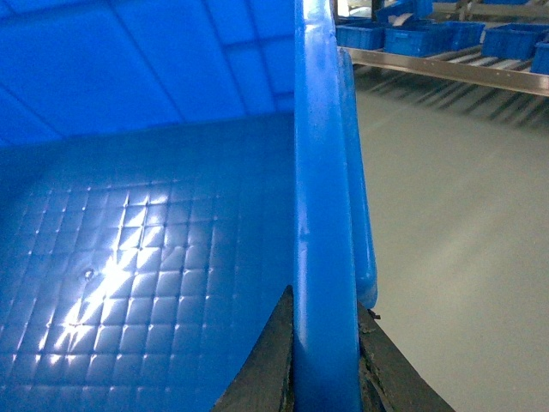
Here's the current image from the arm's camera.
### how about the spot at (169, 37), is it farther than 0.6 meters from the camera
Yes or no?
No

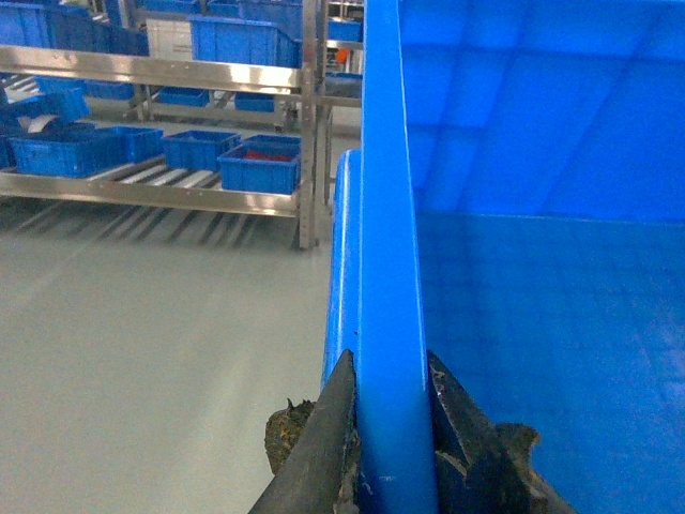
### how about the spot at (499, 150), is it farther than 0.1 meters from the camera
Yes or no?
Yes

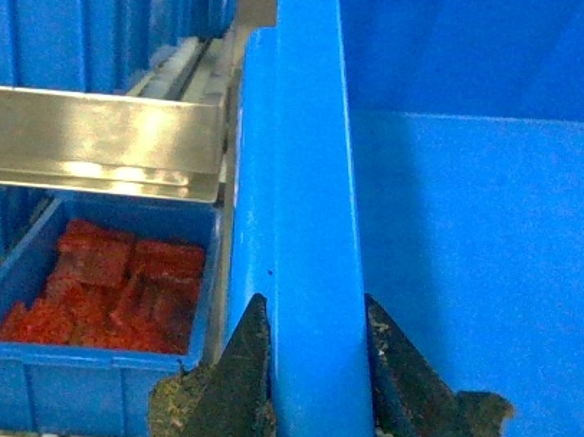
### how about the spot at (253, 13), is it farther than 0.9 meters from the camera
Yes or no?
No

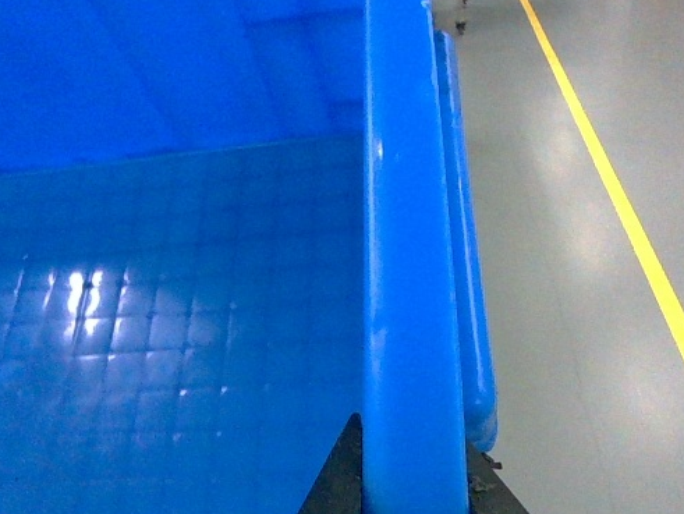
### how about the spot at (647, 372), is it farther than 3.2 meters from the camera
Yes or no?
No

